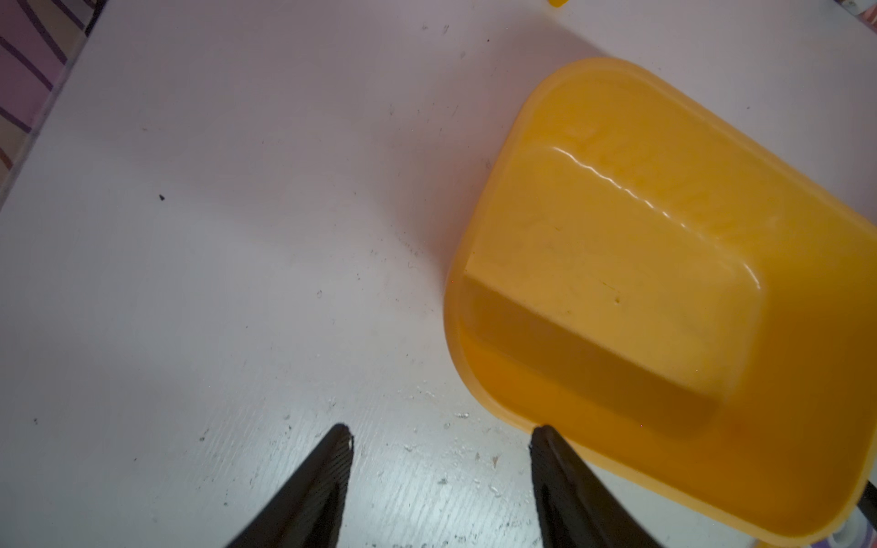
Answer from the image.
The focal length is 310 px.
| fingertip-to-shallow yellow-orange plastic tray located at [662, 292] distance | 20.3 centimeters |
